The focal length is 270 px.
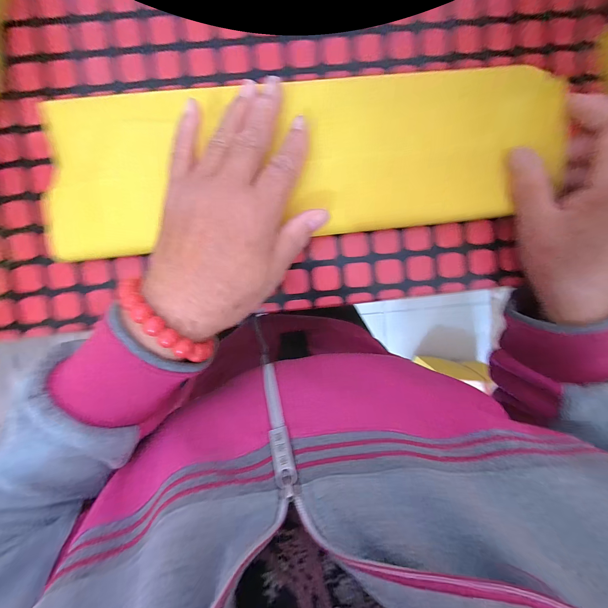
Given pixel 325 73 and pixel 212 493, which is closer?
pixel 212 493

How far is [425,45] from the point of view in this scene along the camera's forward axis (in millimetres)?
213

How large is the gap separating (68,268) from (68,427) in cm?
12.8

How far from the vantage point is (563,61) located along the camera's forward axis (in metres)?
0.218

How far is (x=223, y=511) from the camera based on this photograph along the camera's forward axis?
143 millimetres

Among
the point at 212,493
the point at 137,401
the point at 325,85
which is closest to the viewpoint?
the point at 212,493

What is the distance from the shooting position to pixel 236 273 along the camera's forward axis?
0.508 feet

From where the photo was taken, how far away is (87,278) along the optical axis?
21.6 centimetres

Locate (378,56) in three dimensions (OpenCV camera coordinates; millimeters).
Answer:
(58, -194, 212)

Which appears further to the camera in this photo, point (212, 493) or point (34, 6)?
point (34, 6)

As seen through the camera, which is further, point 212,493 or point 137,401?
point 137,401

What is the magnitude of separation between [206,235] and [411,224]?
0.519ft

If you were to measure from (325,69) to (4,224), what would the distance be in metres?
0.281

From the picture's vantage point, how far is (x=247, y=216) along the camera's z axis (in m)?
0.152

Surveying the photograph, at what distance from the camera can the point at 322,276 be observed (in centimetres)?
22.0

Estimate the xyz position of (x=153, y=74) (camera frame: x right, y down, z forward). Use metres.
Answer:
(-0.117, -0.179, 0.211)

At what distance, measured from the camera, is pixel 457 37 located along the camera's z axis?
214 millimetres

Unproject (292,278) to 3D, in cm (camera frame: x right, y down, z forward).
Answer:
(-0.9, -2.1, 22.2)

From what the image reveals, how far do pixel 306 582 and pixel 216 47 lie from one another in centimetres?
35.5

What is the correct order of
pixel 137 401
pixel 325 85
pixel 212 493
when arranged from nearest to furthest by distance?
1. pixel 212 493
2. pixel 137 401
3. pixel 325 85

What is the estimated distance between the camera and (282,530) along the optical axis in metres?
0.148

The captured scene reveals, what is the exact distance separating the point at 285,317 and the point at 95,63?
0.303 meters

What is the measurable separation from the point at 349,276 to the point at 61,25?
29.5 centimetres
